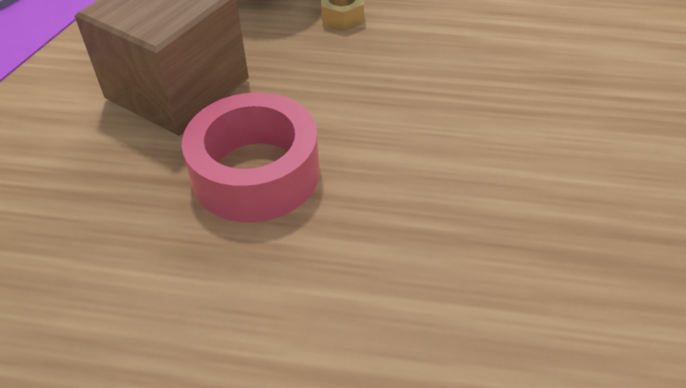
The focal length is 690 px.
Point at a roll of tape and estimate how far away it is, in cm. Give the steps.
Position in the image: (258, 184)
Edges: (185, 162), (318, 152)
Span in the image = √((318 - 185)² + (162 - 152)²) = 133 px
Physical span ≈ 4.5 cm
Distance from the camera = focal length · physical span / span in the image = 690 · 4.5 / 133 = 23.3 cm
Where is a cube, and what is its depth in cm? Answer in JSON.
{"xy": [165, 55], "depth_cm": 24.5}
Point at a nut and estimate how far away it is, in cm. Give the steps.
Position in the image: (342, 14)
Edges: (322, 15), (363, 15)
Span in the image = 363 - 322 = 41 px
Physical span ≈ 1.9 cm
Distance from the camera = focal length · physical span / span in the image = 690 · 1.9 / 41 = 32.0 cm
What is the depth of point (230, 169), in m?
0.233
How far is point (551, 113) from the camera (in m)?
0.275
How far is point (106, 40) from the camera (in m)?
0.255
